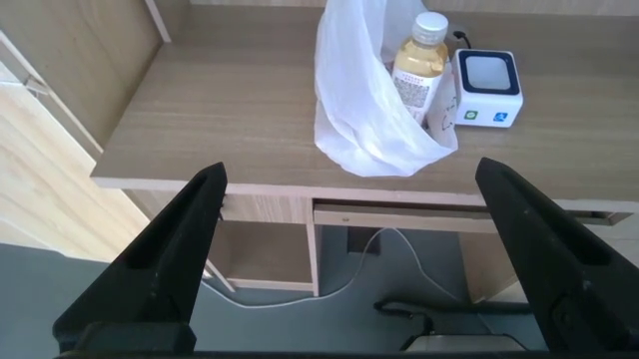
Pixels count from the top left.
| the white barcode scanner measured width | 93 millimeters |
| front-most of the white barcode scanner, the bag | the bag |
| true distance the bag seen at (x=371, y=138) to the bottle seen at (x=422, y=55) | 112 millimeters |
